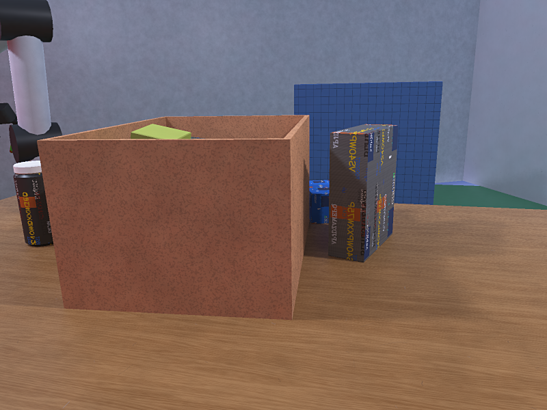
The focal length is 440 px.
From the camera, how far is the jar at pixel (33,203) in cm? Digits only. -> 77.5
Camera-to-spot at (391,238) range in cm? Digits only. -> 80.4
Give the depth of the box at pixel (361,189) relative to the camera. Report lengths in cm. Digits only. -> 67.1
